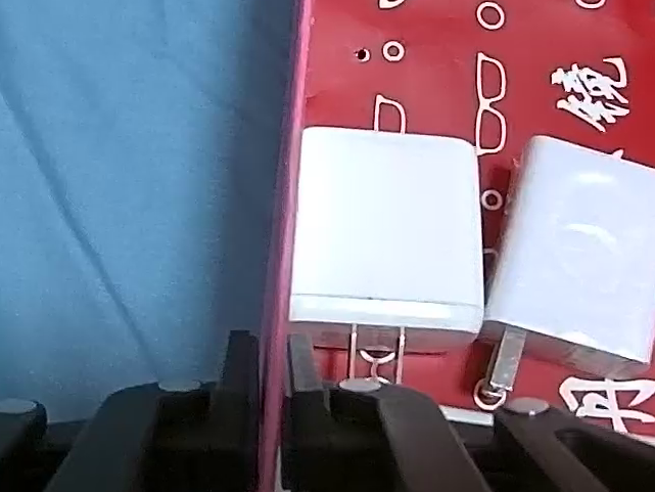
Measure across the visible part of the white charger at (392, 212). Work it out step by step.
True size ≈ 5.5 cm
Edge pixels: (383, 351), (398, 133)
Size in the image = sqrt((398 - 383)^2 + (351 - 133)^2) = 219 px
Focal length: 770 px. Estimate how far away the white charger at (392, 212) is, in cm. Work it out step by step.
Distance = focal length * true size / size in the image = 770 * 5.5 / 219 = 19.3 cm
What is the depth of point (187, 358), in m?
0.210
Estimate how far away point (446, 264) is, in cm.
18.0
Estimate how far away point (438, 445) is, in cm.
8.2
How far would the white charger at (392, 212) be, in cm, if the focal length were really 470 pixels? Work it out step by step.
Distance = focal length * true size / size in the image = 470 * 5.5 / 219 = 11.8 cm
